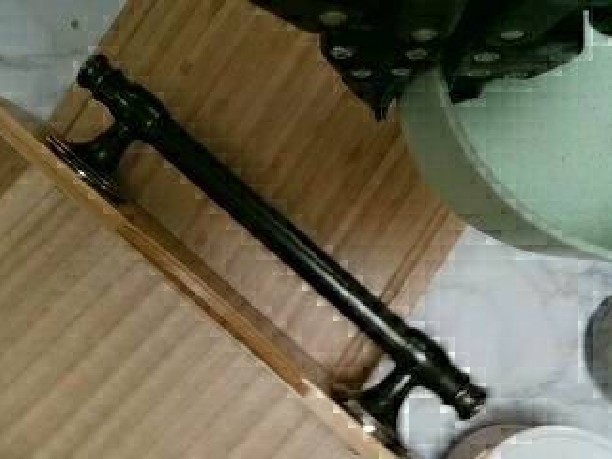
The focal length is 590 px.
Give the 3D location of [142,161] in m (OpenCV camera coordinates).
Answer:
(-0.118, -0.049, 0.423)

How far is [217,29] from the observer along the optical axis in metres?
0.43

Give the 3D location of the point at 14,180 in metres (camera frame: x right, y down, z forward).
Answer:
(-0.204, -0.034, 0.408)

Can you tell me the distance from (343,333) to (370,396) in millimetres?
85

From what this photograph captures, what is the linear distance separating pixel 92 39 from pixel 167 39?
6.7 cm

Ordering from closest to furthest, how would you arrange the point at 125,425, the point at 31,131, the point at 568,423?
the point at 31,131 → the point at 125,425 → the point at 568,423

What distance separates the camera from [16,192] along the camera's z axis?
1.348 ft

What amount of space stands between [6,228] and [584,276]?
0.42 metres

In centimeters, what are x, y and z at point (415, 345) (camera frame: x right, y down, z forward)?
(6.4, 6.7, 34.5)

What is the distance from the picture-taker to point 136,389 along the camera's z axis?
408 mm

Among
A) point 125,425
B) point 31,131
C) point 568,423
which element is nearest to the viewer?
point 31,131

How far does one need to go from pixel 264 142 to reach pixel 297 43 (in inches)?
3.03

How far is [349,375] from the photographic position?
41.6cm

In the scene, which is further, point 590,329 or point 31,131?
point 590,329

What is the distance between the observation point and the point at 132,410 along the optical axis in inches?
16.01

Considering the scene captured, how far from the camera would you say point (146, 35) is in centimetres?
43.2

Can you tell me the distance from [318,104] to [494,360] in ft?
0.75

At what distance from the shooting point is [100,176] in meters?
0.34

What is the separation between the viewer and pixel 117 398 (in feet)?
1.33

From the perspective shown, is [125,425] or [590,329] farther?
[590,329]

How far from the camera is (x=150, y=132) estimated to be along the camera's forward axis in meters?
0.36

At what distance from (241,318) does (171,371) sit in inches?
4.12
